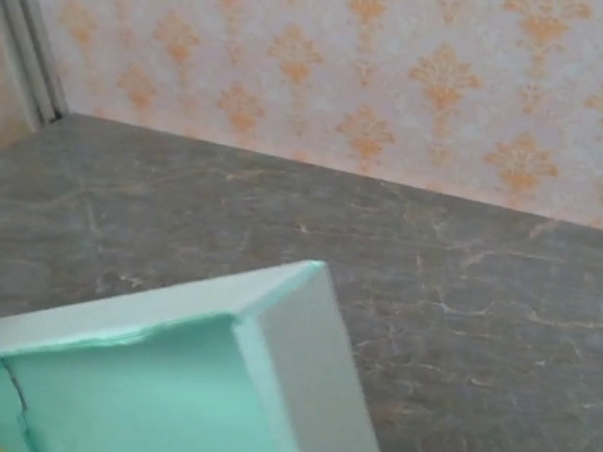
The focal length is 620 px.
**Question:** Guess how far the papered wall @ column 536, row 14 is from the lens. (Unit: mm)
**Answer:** 440 millimetres

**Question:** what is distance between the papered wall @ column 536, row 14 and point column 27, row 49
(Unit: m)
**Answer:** 0.565 metres

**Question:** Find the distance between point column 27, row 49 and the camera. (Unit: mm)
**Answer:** 730 millimetres

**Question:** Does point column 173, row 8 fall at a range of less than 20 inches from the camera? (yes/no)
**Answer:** no

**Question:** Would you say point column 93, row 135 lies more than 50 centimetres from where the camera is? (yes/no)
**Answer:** yes

